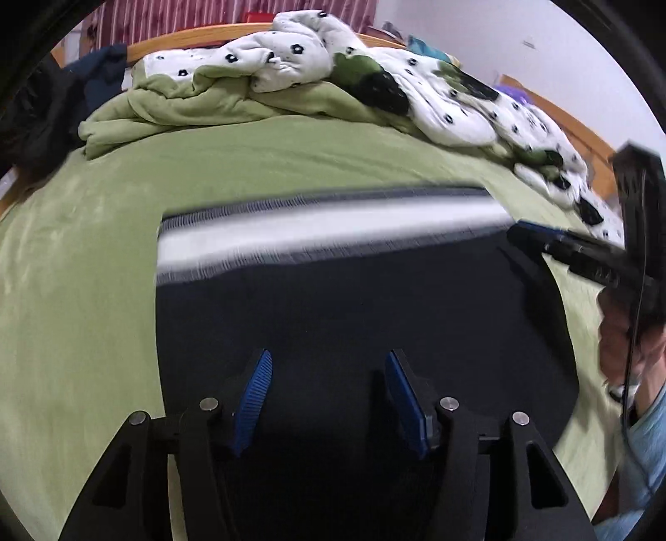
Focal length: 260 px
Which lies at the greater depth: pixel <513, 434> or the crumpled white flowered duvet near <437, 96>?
The crumpled white flowered duvet near <437, 96>
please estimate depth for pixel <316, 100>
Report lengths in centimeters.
Around 43.0 cm
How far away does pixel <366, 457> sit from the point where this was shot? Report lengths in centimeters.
Around 10.2 cm
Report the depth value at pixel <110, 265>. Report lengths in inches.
Around 6.9 in
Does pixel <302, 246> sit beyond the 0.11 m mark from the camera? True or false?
True
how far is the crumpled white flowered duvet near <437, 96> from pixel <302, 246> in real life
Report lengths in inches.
Around 23.8 in
